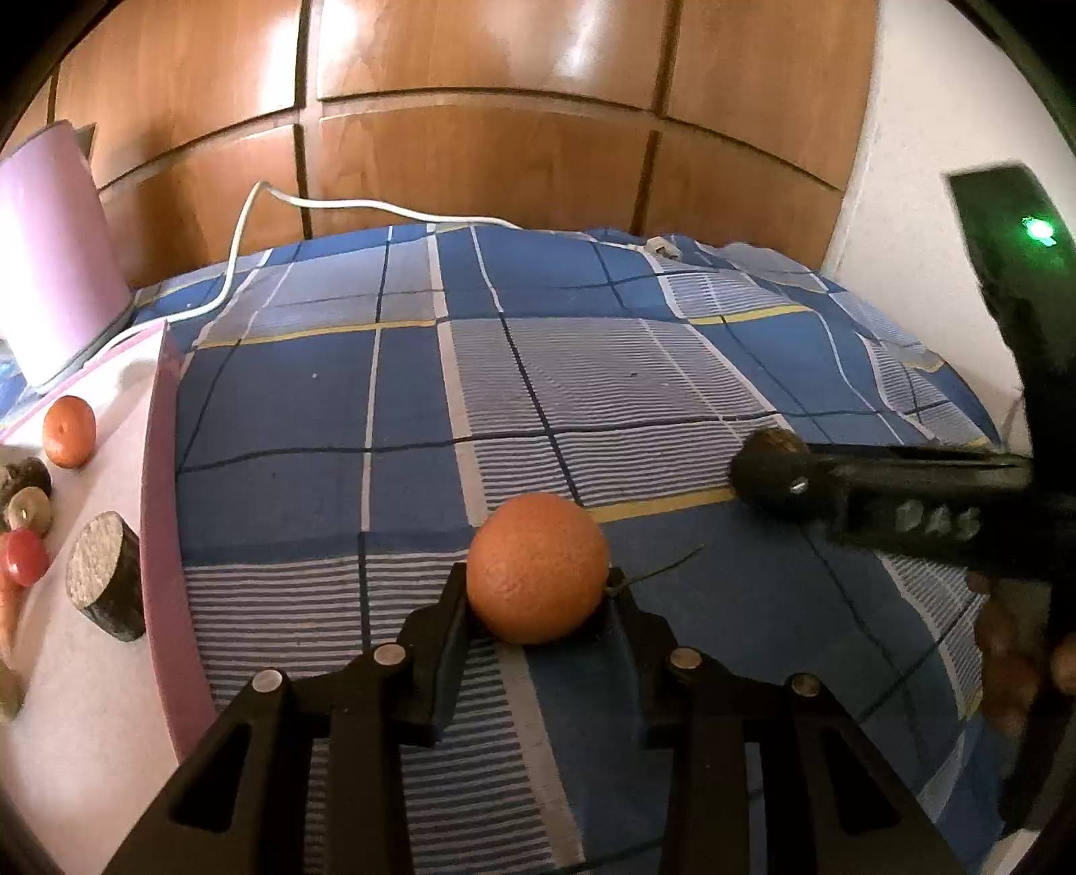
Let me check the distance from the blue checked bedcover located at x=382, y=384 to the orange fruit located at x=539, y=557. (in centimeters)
13.5
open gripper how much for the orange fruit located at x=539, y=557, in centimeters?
3.5
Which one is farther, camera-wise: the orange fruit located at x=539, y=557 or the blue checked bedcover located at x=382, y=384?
blue checked bedcover
